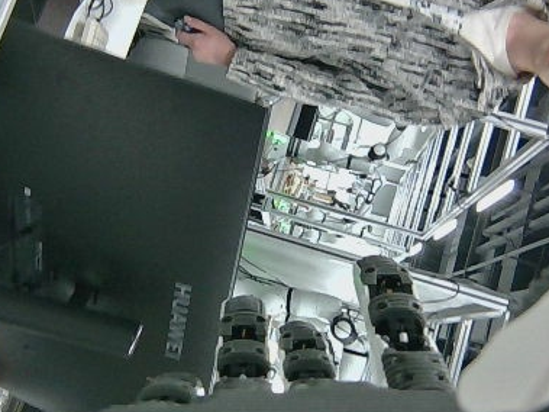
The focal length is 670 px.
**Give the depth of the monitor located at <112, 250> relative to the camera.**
74 cm

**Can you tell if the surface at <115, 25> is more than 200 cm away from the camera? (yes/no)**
no

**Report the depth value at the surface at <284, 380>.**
24 cm

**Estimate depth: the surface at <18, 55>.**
67 cm

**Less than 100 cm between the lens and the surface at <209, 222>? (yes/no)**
yes

